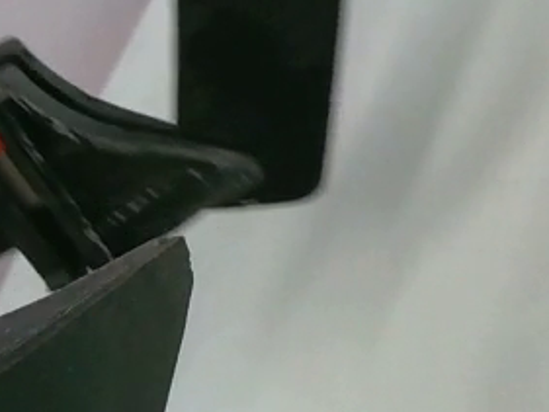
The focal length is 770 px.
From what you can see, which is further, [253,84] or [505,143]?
[505,143]

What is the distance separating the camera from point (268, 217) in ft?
1.98

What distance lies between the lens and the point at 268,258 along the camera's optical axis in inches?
23.12

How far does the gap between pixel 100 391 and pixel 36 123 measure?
0.23 m

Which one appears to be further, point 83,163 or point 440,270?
point 440,270

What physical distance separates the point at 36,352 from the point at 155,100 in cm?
69.2

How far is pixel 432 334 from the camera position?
0.47m

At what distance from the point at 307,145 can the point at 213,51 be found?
65 millimetres

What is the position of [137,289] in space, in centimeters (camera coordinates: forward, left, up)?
(13.1, 2.2, -1.4)

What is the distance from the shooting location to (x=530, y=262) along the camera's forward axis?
17.18 inches

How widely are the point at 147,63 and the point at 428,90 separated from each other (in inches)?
14.49

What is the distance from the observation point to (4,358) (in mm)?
96

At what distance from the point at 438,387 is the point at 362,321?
76 millimetres

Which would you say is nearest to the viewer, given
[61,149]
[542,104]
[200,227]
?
[61,149]

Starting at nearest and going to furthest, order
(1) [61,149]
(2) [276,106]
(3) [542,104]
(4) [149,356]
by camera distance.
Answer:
(4) [149,356]
(1) [61,149]
(2) [276,106]
(3) [542,104]

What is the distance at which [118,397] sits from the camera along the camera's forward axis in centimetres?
12.4

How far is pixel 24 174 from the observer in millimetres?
324

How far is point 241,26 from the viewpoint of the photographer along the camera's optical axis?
337 mm

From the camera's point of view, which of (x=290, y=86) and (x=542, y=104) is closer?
(x=290, y=86)

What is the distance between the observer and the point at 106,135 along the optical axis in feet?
1.12

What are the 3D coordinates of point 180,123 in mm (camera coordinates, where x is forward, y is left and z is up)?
(360, 41, 38)

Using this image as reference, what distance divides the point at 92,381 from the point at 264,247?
0.48m

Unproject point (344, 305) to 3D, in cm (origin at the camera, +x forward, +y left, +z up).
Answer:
(52.0, -4.9, -6.7)
